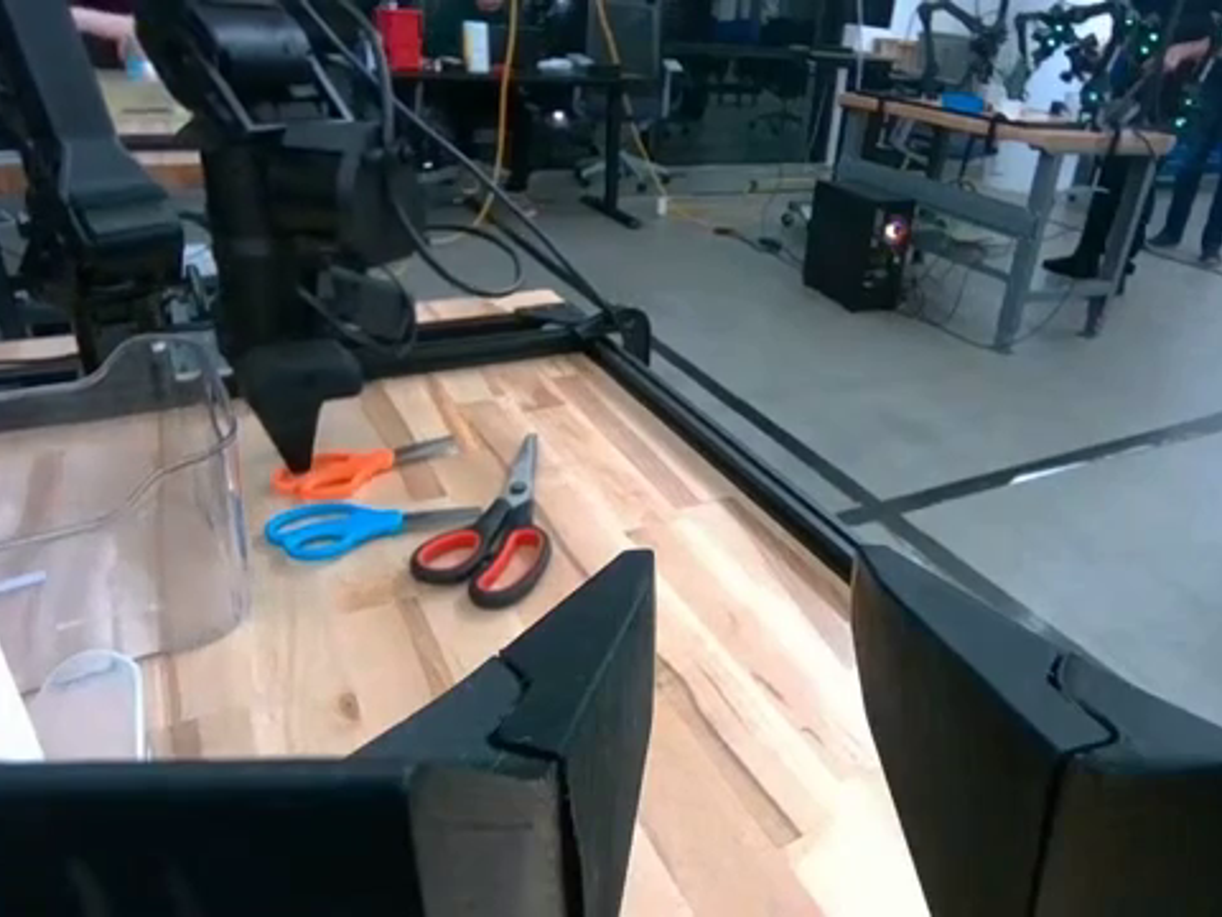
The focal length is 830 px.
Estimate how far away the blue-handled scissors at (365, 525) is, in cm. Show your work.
Actual span ~ 12.4 cm
Edges: (265, 537), (480, 513)
Span in the image = sqrt((480 - 265)**2 + (537 - 513)**2) = 216 px
Depth = focal length * actual span / span in the image = 830 * 12.4 / 216 = 47.6 cm
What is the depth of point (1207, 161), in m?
4.207
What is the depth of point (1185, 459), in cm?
263.2
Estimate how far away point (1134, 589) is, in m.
2.000
